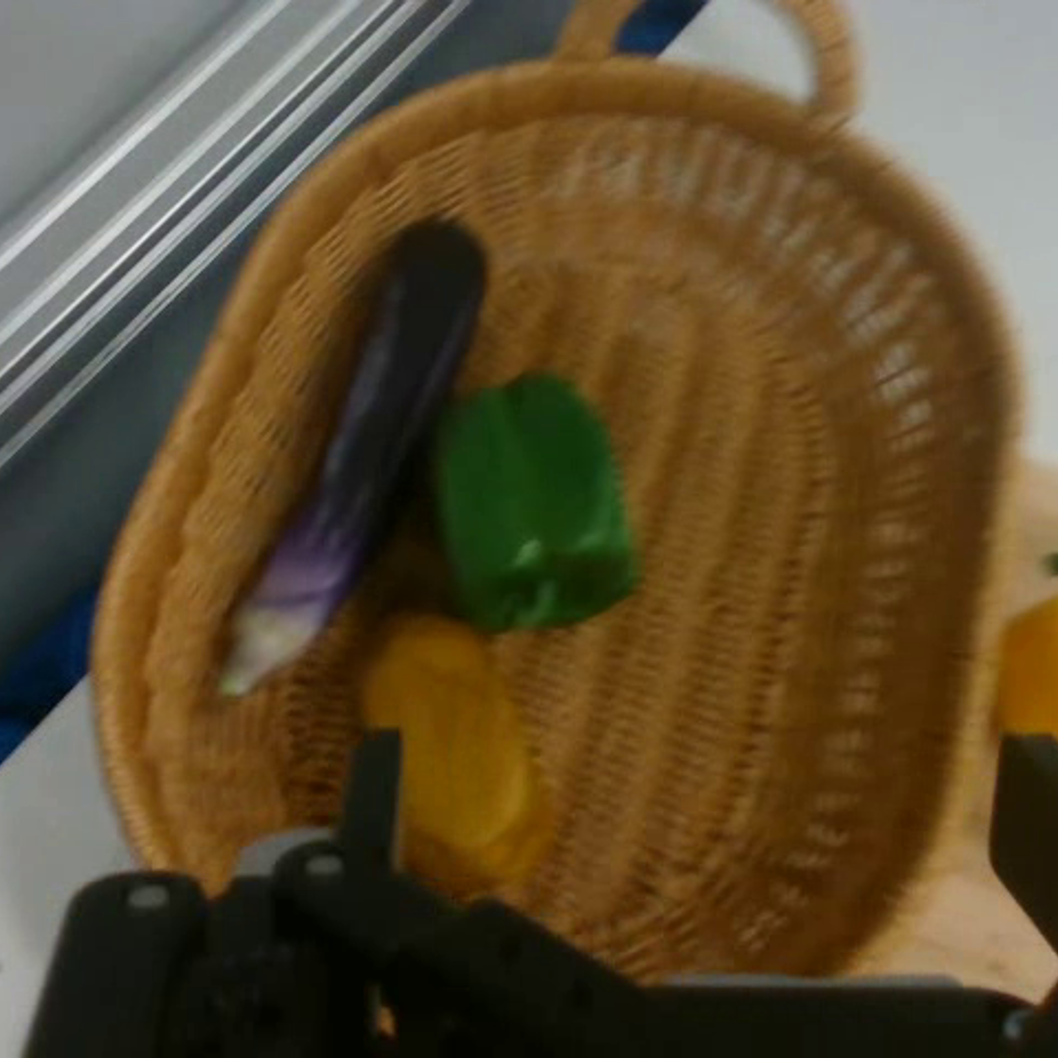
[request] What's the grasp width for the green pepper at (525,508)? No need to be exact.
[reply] ~62 mm
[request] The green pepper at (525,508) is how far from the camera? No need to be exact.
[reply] ~426 mm
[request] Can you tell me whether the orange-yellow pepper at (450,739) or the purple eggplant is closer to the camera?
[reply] the orange-yellow pepper
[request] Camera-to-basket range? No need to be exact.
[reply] ~461 mm
